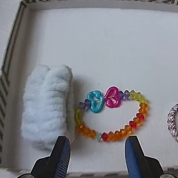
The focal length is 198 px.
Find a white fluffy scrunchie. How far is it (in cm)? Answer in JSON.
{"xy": [46, 110], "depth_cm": 17.2}
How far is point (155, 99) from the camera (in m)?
0.220
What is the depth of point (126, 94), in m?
0.216
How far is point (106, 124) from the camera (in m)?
0.206
